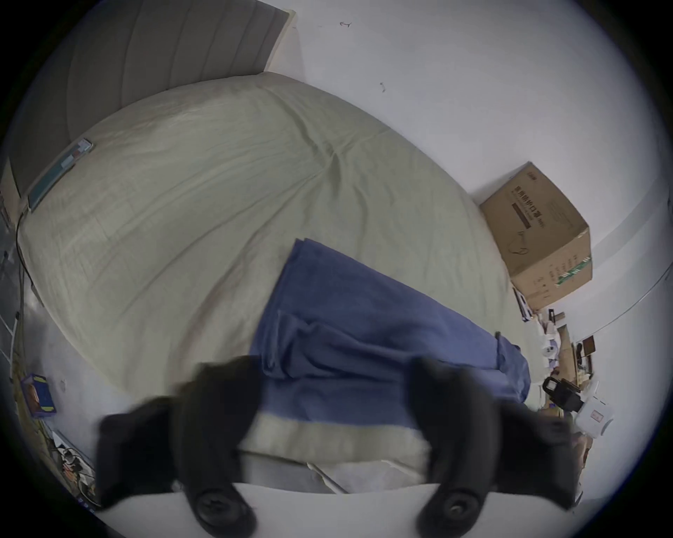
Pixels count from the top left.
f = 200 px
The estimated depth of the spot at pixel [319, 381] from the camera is 0.156 metres.
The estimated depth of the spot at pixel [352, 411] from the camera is 0.154 metres.
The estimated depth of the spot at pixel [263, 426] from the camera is 0.120 metres.
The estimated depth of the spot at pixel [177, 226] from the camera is 0.160 metres.
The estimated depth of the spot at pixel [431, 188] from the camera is 0.579 metres.
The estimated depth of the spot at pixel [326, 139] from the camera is 0.392 metres.
